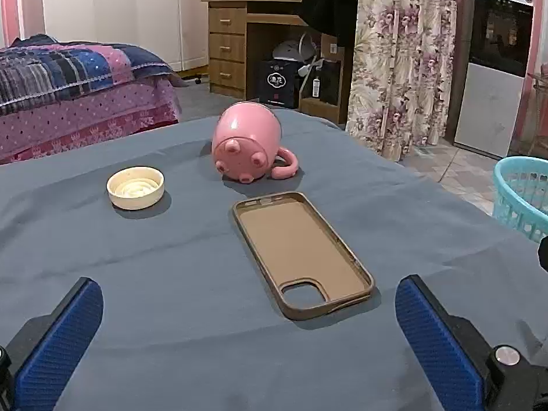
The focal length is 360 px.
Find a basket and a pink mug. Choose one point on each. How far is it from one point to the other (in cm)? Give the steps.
Basket: pixel (542, 197), depth: about 46.5 cm
Pink mug: pixel (245, 142), depth: about 37.6 cm
Offset in the image plane: about 51.8 cm
Depth offset = 46.5 - 37.6 = 8.9 cm
Total distance = sqrt(offset in the image plane^2 + depth offset^2) = sqrt(51.8^2 + 8.9^2) = 52.6 cm
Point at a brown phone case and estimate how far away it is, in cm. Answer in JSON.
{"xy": [293, 245], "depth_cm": 30.2}
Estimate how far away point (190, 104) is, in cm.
241.1
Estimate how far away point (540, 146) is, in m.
1.57
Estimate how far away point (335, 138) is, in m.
0.51
